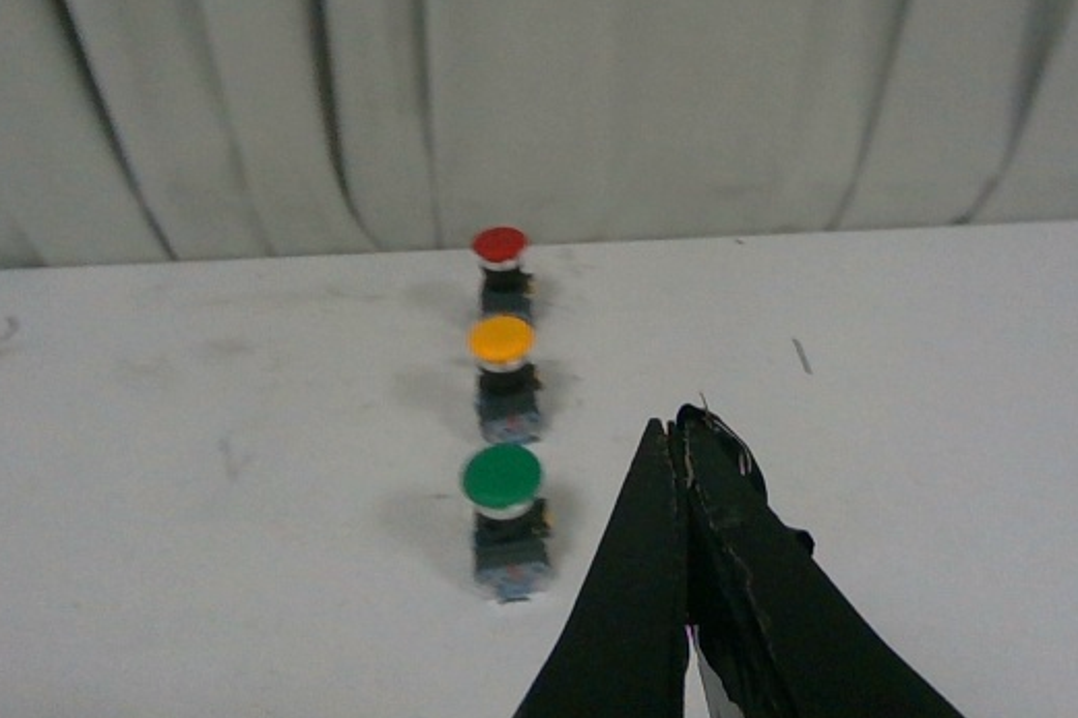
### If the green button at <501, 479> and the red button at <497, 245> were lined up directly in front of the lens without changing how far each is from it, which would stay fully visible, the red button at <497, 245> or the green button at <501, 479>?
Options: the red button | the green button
the green button

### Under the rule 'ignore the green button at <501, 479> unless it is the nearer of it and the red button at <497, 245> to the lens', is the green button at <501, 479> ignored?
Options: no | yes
no

